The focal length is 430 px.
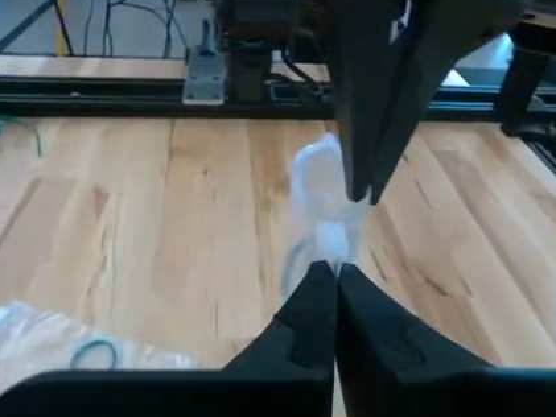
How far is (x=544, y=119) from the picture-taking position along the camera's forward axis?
1.885ft

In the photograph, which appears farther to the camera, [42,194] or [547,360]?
[42,194]

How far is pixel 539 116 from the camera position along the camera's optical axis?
1.879ft

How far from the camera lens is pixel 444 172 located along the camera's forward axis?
1.593 ft

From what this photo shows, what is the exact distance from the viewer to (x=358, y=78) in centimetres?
14.3

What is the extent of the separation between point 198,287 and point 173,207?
0.102 meters

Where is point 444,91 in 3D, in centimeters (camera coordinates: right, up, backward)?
(23.9, 16.8, -60.4)

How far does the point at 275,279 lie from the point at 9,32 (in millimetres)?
3033

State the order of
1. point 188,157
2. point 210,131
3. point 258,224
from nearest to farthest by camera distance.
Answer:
point 258,224 < point 188,157 < point 210,131

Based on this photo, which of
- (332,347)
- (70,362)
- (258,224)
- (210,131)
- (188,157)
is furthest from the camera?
(210,131)

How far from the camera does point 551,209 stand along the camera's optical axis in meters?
0.444

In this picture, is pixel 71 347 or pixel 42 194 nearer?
pixel 71 347

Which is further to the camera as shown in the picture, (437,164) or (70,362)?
(437,164)

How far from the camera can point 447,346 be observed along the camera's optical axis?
2.51 inches

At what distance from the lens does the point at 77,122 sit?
0.521 meters

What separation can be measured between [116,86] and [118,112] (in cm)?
5.4

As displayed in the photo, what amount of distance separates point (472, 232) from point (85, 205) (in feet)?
1.218

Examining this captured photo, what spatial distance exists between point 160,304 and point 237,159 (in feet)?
0.668

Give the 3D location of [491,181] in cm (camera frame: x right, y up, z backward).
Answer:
(24.4, 3.1, -47.7)

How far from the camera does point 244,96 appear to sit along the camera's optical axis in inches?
21.27

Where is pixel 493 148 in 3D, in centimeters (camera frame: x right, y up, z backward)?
(27.3, 7.6, -53.1)

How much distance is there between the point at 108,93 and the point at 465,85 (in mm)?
508

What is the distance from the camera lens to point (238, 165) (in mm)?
472
